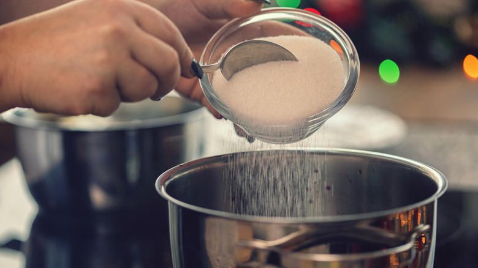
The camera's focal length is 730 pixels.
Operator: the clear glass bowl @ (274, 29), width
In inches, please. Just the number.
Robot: 4.6
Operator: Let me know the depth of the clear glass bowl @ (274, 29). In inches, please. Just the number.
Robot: 21.8
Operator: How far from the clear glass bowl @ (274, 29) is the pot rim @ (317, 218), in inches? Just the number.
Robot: 7.6
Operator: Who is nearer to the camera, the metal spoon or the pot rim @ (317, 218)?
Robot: pot rim
